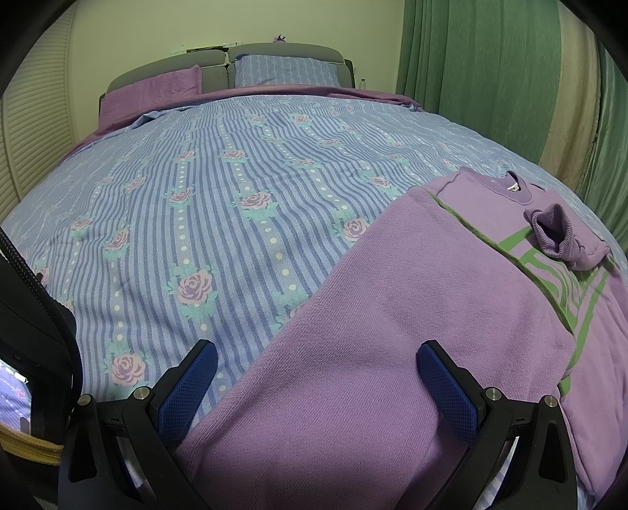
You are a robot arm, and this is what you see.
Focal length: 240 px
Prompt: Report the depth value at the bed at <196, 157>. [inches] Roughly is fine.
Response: 8 in

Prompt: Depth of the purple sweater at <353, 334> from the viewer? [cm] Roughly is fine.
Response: 9 cm

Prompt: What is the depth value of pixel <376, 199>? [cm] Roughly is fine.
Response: 16 cm

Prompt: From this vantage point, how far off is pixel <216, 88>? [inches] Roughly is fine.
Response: 42 in

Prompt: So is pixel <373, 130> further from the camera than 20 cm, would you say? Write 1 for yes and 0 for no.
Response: 1

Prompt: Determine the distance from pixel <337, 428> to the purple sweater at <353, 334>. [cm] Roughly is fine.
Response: 4 cm

